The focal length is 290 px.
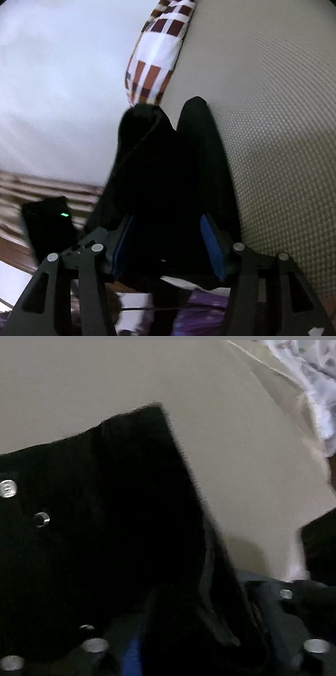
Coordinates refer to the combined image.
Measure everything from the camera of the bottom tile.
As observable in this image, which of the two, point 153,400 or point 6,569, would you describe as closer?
point 6,569

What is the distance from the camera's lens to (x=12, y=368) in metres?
0.232

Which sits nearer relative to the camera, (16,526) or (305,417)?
(16,526)

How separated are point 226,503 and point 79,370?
8.17 inches

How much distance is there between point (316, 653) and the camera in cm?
7.1

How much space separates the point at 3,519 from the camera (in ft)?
0.461

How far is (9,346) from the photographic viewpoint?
0.788 ft

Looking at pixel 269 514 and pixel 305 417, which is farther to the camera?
pixel 305 417

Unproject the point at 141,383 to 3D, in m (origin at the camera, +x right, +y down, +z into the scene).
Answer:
(-0.033, -0.140, 0.306)

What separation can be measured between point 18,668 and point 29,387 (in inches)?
9.51

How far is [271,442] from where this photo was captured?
0.381m

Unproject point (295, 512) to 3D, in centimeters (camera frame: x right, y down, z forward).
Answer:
(15.8, 0.4, 33.5)

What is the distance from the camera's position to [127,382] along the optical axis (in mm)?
296

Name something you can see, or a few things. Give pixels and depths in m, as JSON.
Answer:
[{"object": "black pants", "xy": [27, 554], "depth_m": 0.141}, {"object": "beige bed cover", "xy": [27, 366], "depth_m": 0.241}]

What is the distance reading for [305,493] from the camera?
368 mm

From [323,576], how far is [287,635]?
131 millimetres

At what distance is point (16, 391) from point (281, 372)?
0.666 meters

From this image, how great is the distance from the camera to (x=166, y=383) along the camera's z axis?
32.9 centimetres
